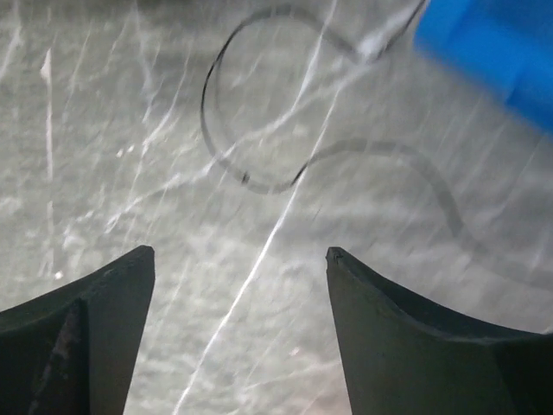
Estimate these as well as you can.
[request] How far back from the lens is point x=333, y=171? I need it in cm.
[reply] About 21.5 cm.
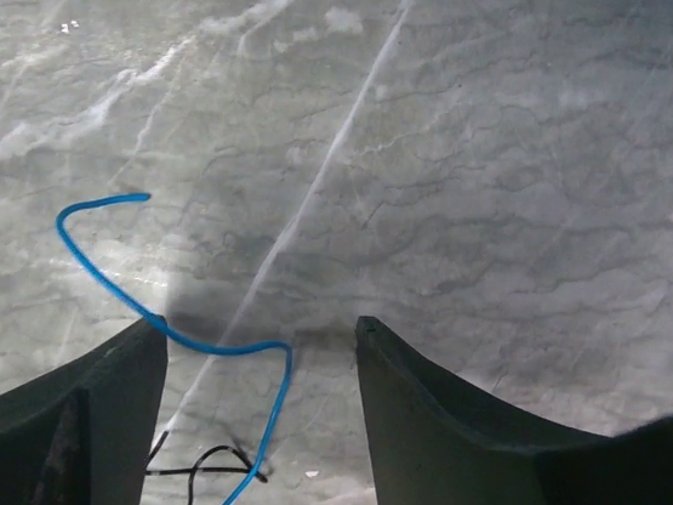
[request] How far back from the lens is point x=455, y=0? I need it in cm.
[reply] About 12.5 cm.
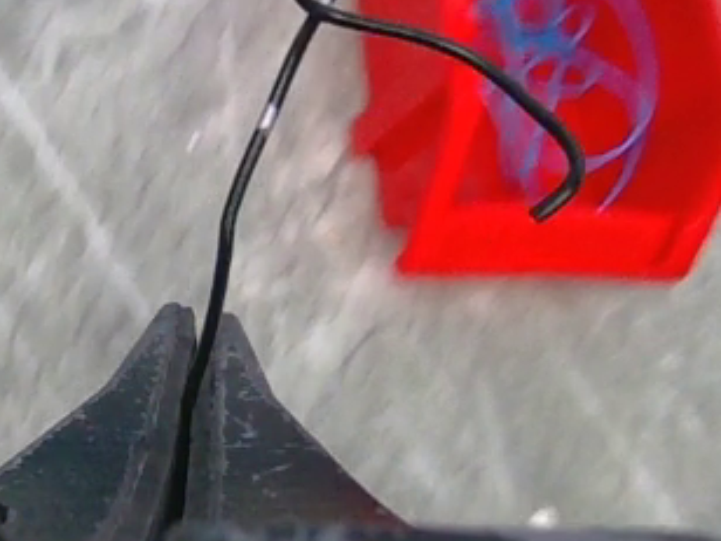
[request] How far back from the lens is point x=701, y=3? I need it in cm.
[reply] About 37.1 cm.
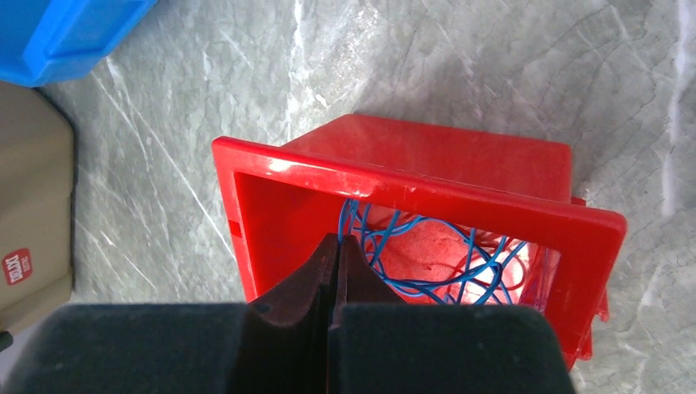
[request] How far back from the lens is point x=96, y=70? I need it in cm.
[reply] About 27.6 cm.
